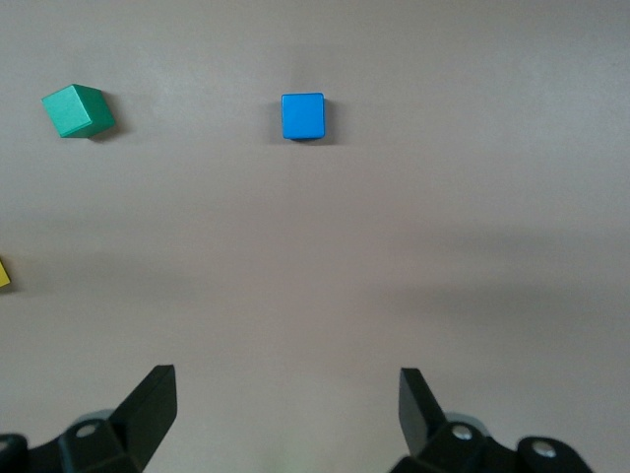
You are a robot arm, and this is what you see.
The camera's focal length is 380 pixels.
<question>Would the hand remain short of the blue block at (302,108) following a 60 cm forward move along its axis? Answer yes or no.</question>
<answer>No.</answer>
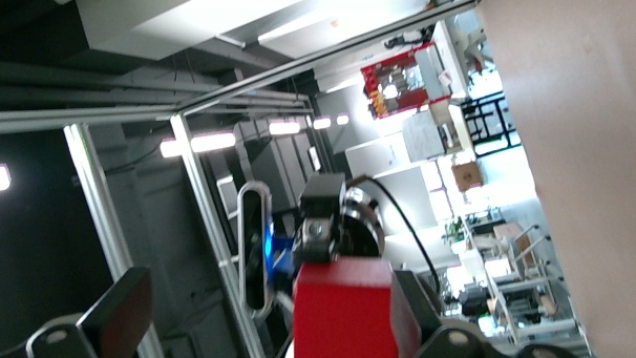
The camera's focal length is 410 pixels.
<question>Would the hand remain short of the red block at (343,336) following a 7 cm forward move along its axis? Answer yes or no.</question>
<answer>No.</answer>
